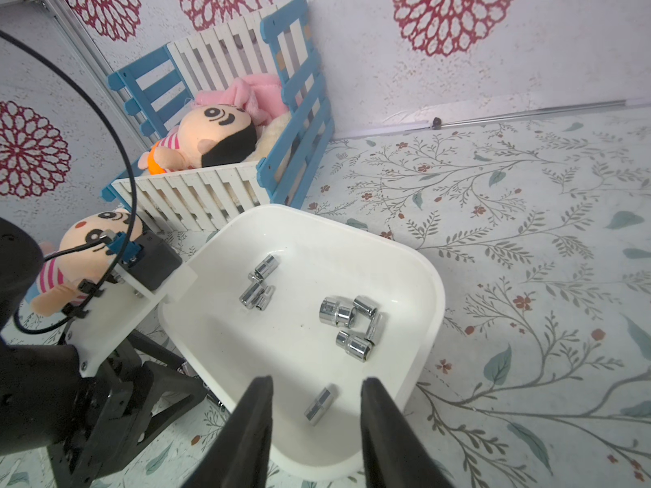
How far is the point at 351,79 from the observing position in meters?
0.505

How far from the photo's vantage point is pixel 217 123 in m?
0.372

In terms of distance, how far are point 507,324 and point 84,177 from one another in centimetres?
84.1

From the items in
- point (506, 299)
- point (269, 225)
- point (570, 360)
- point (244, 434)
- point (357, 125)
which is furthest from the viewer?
point (357, 125)

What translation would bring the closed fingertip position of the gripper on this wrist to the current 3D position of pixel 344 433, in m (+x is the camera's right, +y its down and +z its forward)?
(0.017, 0.086, 0.116)

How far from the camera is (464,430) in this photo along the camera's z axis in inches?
7.73

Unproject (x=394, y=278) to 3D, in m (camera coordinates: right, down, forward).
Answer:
(0.063, 0.030, 0.258)

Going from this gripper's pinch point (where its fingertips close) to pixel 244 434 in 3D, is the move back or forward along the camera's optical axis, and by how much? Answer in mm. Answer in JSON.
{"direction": "back", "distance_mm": 28}

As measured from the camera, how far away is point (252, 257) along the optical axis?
1.140ft

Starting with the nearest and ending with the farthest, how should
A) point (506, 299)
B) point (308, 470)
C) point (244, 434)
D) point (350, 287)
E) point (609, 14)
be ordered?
point (244, 434) → point (308, 470) → point (506, 299) → point (350, 287) → point (609, 14)

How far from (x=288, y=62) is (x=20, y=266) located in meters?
0.368

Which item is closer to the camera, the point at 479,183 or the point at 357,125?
the point at 479,183

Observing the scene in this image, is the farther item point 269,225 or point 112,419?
point 269,225

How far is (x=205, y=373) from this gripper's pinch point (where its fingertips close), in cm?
13.9

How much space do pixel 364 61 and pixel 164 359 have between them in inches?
20.22

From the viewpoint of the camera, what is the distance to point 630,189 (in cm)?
28.9

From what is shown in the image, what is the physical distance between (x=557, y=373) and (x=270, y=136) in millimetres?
388

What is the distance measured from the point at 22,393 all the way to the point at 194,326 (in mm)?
152

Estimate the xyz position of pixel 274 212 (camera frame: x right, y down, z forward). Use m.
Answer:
(-0.062, -0.036, 0.322)

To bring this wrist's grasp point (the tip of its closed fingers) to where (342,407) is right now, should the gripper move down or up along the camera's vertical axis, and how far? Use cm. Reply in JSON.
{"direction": "down", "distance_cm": 7.4}

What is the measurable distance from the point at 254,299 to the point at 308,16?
448 mm

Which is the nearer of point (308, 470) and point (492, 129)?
point (308, 470)

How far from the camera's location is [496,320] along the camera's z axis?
0.238m

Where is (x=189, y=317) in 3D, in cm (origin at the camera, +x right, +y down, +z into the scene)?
(-14.9, 7.5, 29.4)

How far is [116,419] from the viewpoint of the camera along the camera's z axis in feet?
0.579

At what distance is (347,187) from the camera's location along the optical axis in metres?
0.420

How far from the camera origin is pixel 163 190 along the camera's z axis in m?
0.398
